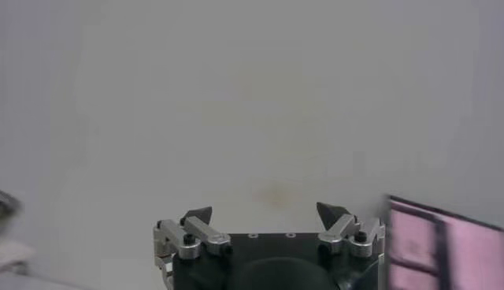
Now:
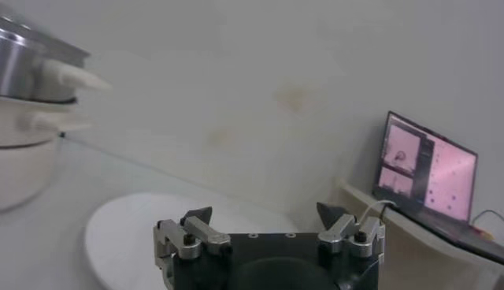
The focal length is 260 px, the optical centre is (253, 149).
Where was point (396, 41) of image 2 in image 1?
[380, 118]
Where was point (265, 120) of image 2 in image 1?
[251, 222]
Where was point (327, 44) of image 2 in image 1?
[307, 133]
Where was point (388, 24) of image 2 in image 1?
[368, 103]
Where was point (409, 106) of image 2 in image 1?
[412, 183]
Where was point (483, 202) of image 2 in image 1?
out of view
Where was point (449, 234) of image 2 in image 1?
out of view
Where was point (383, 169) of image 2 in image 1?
[397, 266]
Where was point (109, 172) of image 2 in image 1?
out of view
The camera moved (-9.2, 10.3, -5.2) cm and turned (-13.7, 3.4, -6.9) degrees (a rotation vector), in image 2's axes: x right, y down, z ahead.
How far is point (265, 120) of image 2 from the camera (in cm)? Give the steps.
In image 1: (251, 222)
Lens distortion: small
Without the rotation = (251, 222) rotated by (13.7, -3.4, 6.9) degrees = (231, 157)
Disparity in y = 157 − 120 = 37 px
Pixels from centre = 157 − 149 = 8 px
Depth = (focal length × move down − pixels from centre × move ahead) ÷ disparity = (260 × 10.3 − 8 × (-5.2)) ÷ 37 = (2678 − (-41.6)) ÷ 37 = 2719.6 ÷ 37 = 73.5 cm
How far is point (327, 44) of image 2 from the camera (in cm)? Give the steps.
In image 1: (307, 133)
Lens distortion: small
Without the rotation = (307, 133) rotated by (13.7, -3.4, 6.9) degrees = (298, 75)
Disparity in y = 75 − 44 = 31 px
Pixels from centre = 75 − 149 = -74 px
Depth = (focal length × move down − pixels from centre × move ahead) ÷ disparity = (260 × 10.3 − (-74) × (-5.2)) ÷ 31 = (2678 − 384.8) ÷ 31 = 2293.2 ÷ 31 = 74.0 cm
